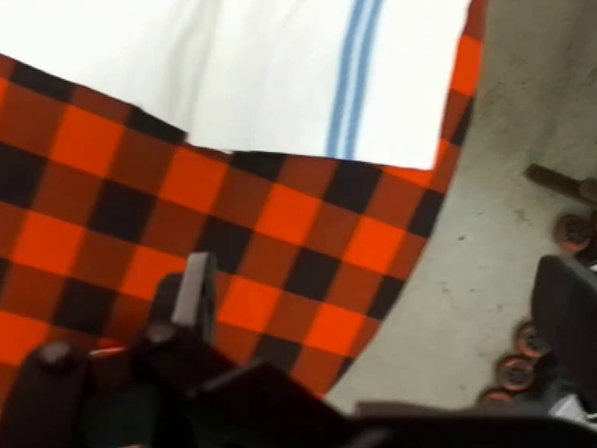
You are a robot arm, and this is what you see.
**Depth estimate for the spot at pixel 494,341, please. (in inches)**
Around 53.4 inches.

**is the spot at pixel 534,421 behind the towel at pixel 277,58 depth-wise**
No

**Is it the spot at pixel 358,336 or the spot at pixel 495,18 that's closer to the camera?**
The spot at pixel 358,336 is closer to the camera.

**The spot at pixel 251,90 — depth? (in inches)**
It's 16.2 inches away.

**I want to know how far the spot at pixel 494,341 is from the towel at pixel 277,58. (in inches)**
approx 44.0 inches

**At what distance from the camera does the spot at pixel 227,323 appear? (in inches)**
It's about 18.0 inches away.

